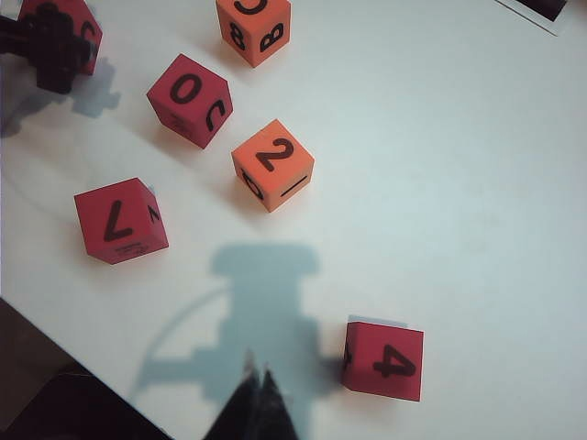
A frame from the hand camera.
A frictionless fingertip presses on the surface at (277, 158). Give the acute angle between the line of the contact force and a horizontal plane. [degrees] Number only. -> 89
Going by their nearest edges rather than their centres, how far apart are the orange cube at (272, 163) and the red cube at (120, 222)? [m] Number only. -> 0.072
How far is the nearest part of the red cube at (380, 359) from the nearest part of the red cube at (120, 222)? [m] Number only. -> 0.166
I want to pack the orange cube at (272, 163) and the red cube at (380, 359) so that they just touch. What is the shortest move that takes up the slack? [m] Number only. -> 0.116
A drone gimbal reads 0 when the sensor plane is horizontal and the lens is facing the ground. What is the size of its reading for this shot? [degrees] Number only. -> 16
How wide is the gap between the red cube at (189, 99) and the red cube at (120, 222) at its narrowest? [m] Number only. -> 0.062
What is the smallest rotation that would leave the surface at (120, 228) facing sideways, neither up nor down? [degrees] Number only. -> 89
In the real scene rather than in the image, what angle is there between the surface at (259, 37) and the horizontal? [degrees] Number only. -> 89
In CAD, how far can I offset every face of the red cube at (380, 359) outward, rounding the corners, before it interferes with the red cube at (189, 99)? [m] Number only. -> 0.207
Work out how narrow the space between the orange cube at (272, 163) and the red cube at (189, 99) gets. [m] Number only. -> 0.041
